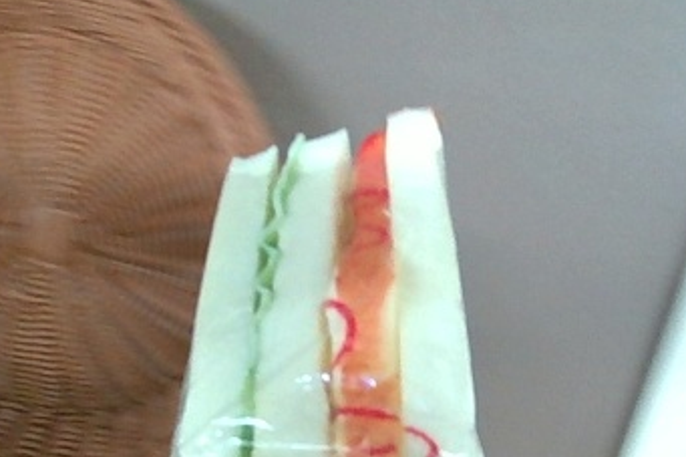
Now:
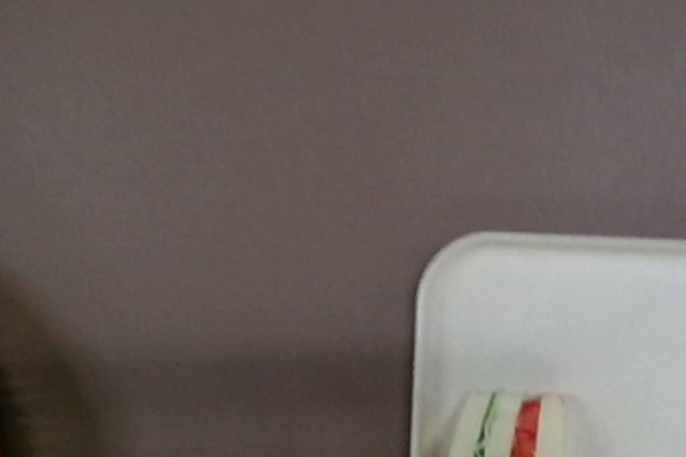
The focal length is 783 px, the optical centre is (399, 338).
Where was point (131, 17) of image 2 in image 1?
out of view
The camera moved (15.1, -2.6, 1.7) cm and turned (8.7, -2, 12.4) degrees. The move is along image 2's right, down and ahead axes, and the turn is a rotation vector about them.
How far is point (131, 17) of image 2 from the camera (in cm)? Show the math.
Match in image 1: out of view, so can't triangulate
Depth: about 37.8 cm
